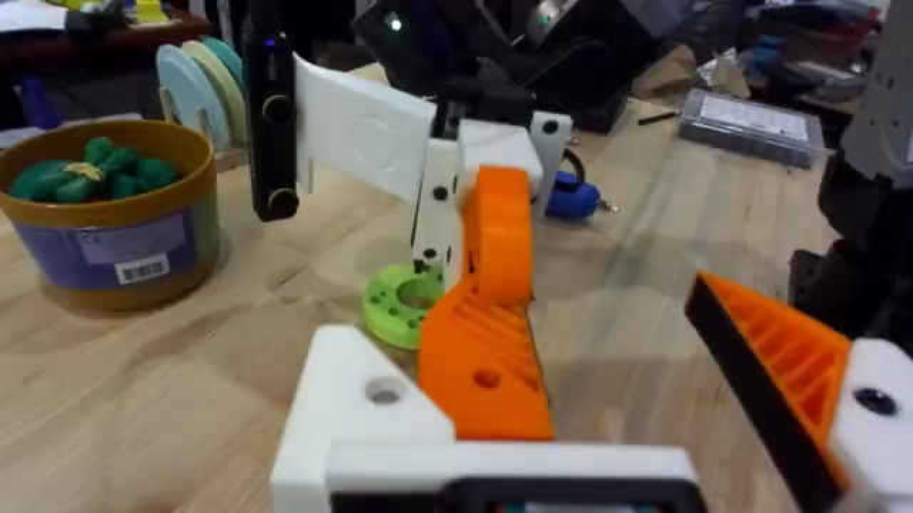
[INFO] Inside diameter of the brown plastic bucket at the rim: 5.3 inches
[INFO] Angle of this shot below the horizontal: 36°
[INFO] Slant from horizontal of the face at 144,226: 85°
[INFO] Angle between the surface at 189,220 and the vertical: 6°
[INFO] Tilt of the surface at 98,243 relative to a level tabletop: 88°
